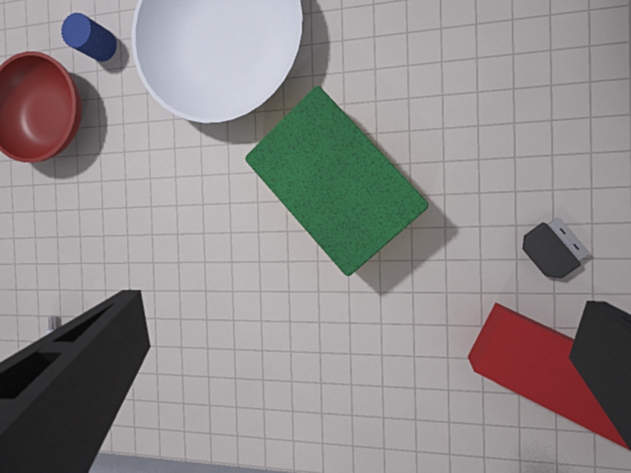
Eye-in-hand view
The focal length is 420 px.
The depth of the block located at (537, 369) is 24.4cm.
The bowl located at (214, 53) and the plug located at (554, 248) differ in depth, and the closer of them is the plug.
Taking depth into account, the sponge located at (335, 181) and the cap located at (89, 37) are 21.1cm apart.
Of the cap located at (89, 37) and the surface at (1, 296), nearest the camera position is the cap located at (89, 37).
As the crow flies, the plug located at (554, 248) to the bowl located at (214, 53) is 26.6cm.
